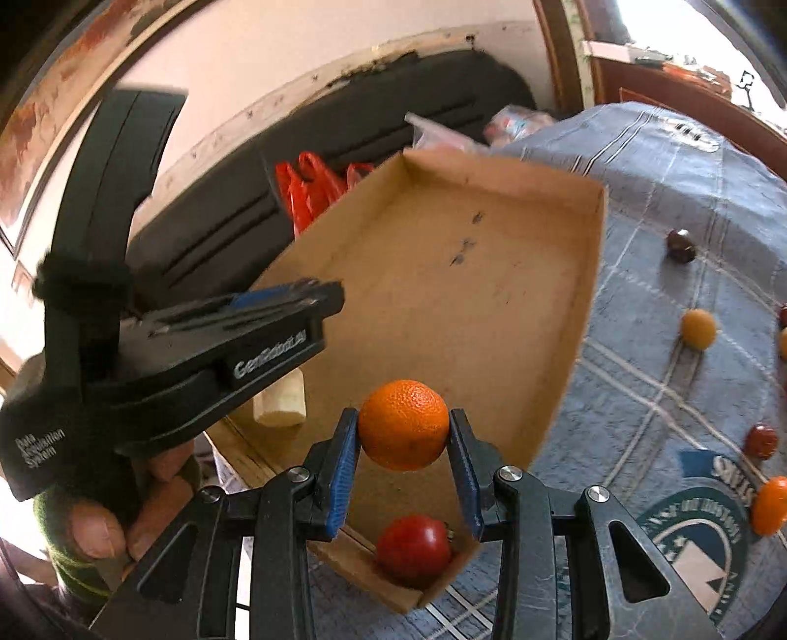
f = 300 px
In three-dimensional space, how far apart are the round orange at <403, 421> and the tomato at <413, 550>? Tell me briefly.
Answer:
I'd say 2.3 inches.
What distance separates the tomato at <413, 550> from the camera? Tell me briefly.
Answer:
The depth is 4.1 inches.
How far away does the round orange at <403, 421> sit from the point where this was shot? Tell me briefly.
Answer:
Maybe 4.1 inches.
